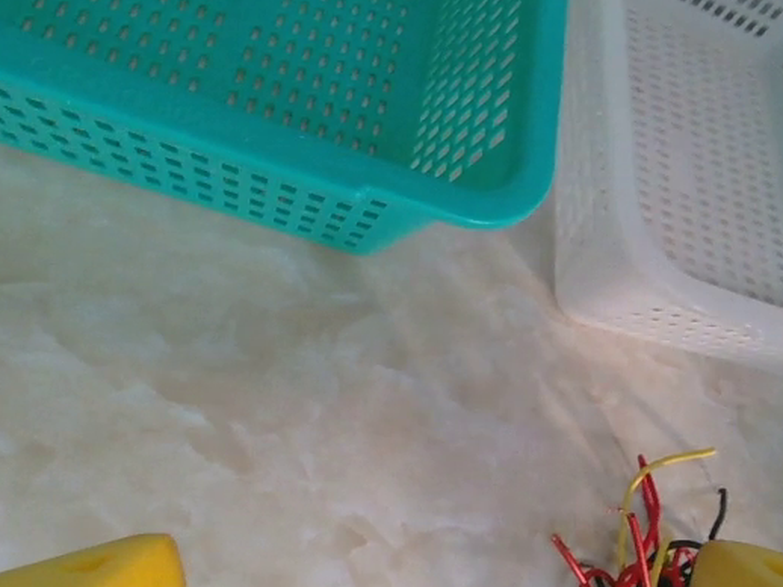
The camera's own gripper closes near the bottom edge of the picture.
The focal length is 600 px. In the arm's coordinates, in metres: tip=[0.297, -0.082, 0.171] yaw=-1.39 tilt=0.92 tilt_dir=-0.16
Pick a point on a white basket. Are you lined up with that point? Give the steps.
White basket: at (742, 176)
Where the gripper would land if it went straight down: (274, 585)
Offset right in the image ~ 0.286 m
Offset up in the image ~ 0.265 m
Image right, in the arm's axes = (cos(yaw), sin(yaw)) = (cos(-1.39), sin(-1.39)) = (0.180, -0.984)
Image up, in the arm's axes = (-sin(yaw), cos(yaw)) = (0.984, 0.180)
Move = offset right * image right + offset up * image up = 0.286 * (0.180, -0.984) + 0.265 * (0.984, 0.180) = (0.312, -0.234) m
Target = tip + move = (0.297, -0.082) + (0.312, -0.234) = (0.609, -0.316) m
Length of the move = sqrt(0.312**2 + (-0.234)**2) = 0.390 m
Lined up (within 0.02 m)? 0.390 >= 0.02, so no
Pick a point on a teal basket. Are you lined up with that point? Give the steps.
Teal basket: at (340, 115)
Where the gripper would land if it went straight down: (274, 585)
Offset right in the image ~ 0.008 m
Offset up in the image ~ 0.228 m
Image right, in the arm's axes = (cos(yaw), sin(yaw)) = (cos(-1.39), sin(-1.39)) = (0.180, -0.984)
Image up, in the arm's axes = (-sin(yaw), cos(yaw)) = (0.984, 0.180)
Move = offset right * image right + offset up * image up = 0.008 * (0.180, -0.984) + 0.228 * (0.984, 0.180) = (0.226, 0.033) m
Target = tip + move = (0.297, -0.082) + (0.226, 0.033) = (0.523, -0.049) m
Length of the move = sqrt(0.226**2 + 0.033**2) = 0.228 m
Lined up (within 0.02 m)? 0.228 >= 0.02, so no
